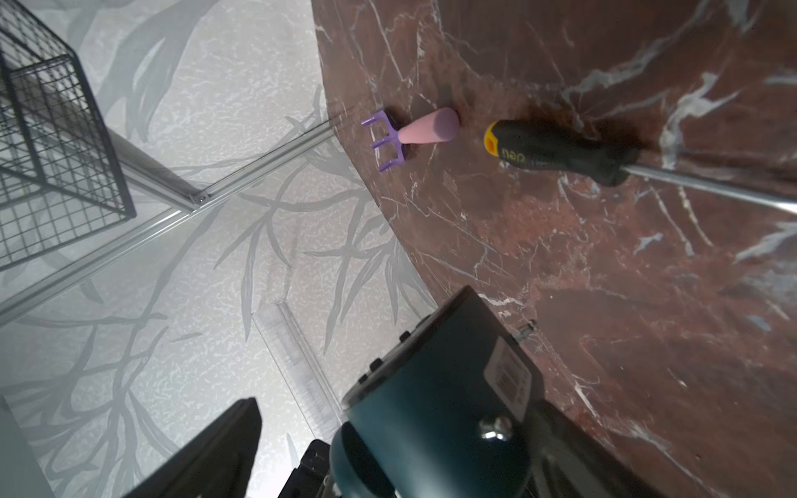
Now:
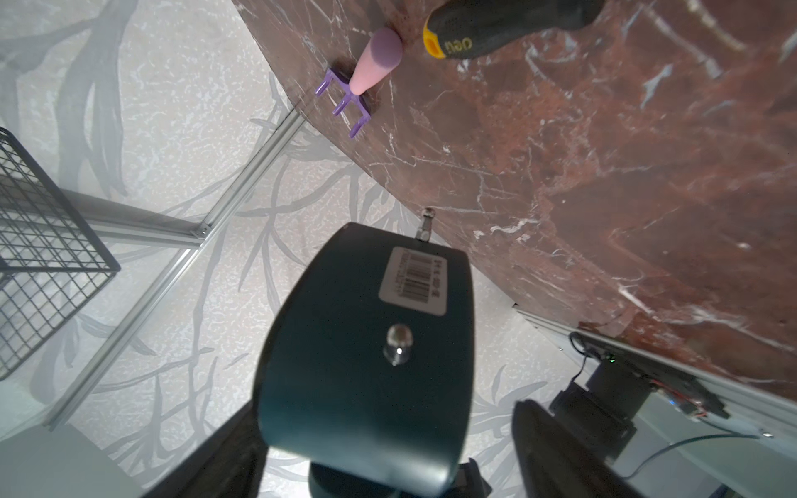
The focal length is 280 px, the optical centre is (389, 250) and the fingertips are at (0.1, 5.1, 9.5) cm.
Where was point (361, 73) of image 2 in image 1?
[415, 130]
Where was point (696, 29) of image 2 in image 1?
[684, 220]
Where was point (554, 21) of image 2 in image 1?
[591, 174]
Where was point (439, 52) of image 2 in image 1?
[495, 152]
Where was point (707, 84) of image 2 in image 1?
[683, 257]
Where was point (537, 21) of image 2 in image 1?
[579, 168]
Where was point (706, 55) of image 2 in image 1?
[686, 239]
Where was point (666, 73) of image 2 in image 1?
[657, 238]
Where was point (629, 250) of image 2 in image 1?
[593, 356]
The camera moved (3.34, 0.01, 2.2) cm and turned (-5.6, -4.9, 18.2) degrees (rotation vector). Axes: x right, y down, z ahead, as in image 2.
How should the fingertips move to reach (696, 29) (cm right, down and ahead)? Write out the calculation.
Match in image 1: (684, 220)
Lens distortion: small, but non-square pixels can throw off triangulation
Depth by eye ≈ 9.8 cm
Right of the camera ≈ 10.7 cm
Down from the camera ≈ -7.3 cm
From the fingertips = (right, down, depth) - fingertips = (10.7, -7.3, 9.8) - (0.1, 5.1, 9.5) = (10.6, -12.4, 0.3) cm
Between the fingers? no
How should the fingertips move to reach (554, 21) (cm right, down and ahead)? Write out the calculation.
Match in image 1: (591, 174)
Lens distortion: small, but non-square pixels can throw off triangulation
Depth by eye ≈ 11.0 cm
Right of the camera ≈ 6.5 cm
Down from the camera ≈ -8.4 cm
From the fingertips = (right, down, depth) - fingertips = (6.5, -8.4, 11.0) - (0.1, 5.1, 9.5) = (6.4, -13.5, 1.5) cm
Between the fingers? no
